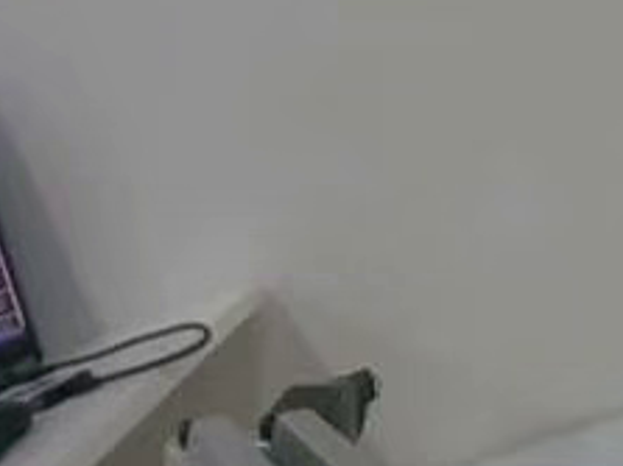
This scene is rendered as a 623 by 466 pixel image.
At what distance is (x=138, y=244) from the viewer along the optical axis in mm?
792

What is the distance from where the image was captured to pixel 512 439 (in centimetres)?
74.6

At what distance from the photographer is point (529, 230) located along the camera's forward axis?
69.5cm

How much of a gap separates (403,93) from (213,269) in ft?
0.701

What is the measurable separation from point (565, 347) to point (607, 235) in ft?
0.321

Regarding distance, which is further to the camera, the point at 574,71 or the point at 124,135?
the point at 124,135

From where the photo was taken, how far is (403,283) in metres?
0.736

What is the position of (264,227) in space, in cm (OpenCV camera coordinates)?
(-3.4, -0.5, 75.7)

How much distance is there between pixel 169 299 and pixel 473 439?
0.895 ft

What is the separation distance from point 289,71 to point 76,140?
0.605 ft

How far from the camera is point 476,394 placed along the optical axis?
0.745 metres

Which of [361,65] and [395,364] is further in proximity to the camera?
[395,364]

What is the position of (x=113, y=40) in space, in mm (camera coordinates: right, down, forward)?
(-148, -150, 750)

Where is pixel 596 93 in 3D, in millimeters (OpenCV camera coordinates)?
(210, -103, 652)

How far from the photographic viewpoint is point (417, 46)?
68.2 centimetres

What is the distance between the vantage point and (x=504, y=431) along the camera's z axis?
0.747 meters

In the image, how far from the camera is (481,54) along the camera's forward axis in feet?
2.196

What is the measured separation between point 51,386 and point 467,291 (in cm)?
30.0

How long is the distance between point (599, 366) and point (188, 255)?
0.341 m

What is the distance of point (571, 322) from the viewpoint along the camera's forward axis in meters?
0.706

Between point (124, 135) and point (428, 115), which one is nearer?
point (428, 115)
